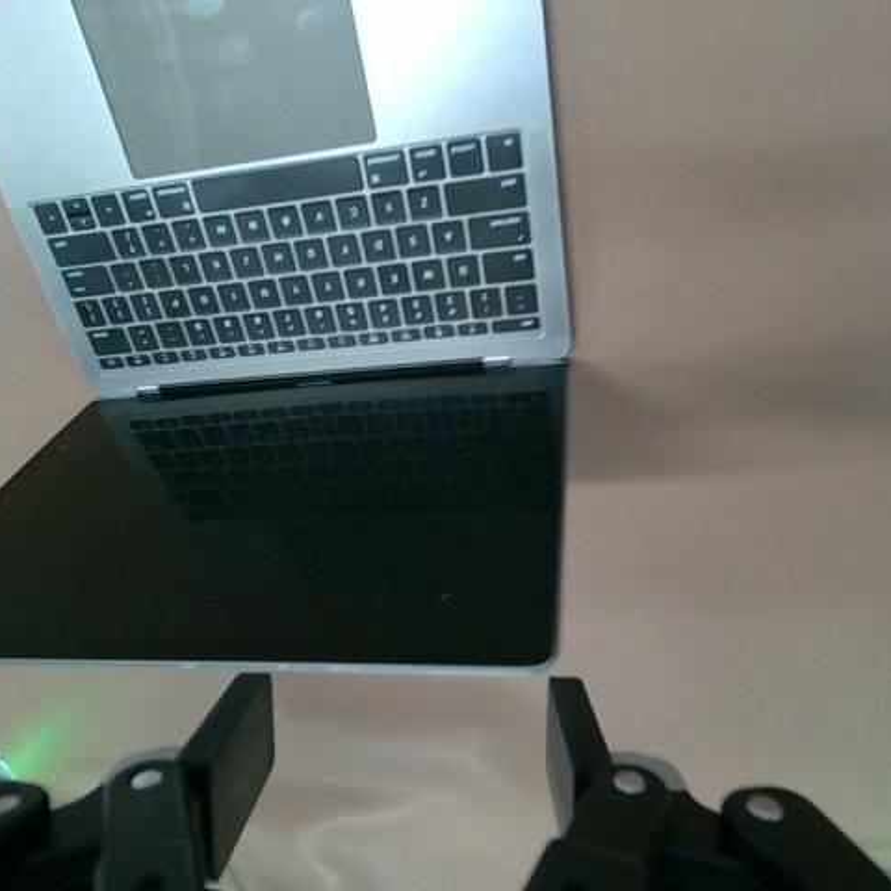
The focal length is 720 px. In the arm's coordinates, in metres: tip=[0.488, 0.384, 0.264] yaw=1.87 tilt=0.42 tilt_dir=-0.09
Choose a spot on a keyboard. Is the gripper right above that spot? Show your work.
Keyboard: pixel (388, 245)
Spot straight below the gripper: (515, 327)
Offset right in the picture ≈ -0.067 m
Offset up in the picture ≈ 0.043 m
Picture right, in the arm's axes = (cos(yaw), sin(yaw)) = (cos(1.87), sin(1.87)) = (-0.295, 0.956)
Picture up, in the arm's axes = (-sin(yaw), cos(yaw)) = (-0.956, -0.295)
Move = offset right × picture right + offset up × picture up = -0.067 × (-0.295, 0.956) + 0.043 × (-0.956, -0.295) = (-0.021, -0.077) m
Goal = tip + move = (0.488, 0.384) + (-0.021, -0.077) = (0.467, 0.307) m
Distance to move = √((-0.021)² + (-0.077)²) = 0.080 m
Lined up (within 0.02 m)? 0.080 ≥ 0.02, so no
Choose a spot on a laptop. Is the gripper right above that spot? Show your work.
Laptop: pixel (257, 190)
Spot straight below the gripper: (515, 327)
Offset right in the picture ≈ -0.135 m
Offset up in the picture ≈ 0.070 m
Picture right, in the arm's axes = (cos(yaw), sin(yaw)) = (cos(1.87), sin(1.87)) = (-0.295, 0.956)
Picture up, in the arm's axes = (-sin(yaw), cos(yaw)) = (-0.956, -0.295)
Move = offset right × picture right + offset up × picture up = -0.135 × (-0.295, 0.956) + 0.070 × (-0.956, -0.295) = (-0.027, -0.150) m
Goal = tip + move = (0.488, 0.384) + (-0.027, -0.150) = (0.461, 0.234) m
Distance to move = √((-0.027)² + (-0.150)²) = 0.152 m
Lined up (within 0.02 m)? 0.152 ≥ 0.02, so no
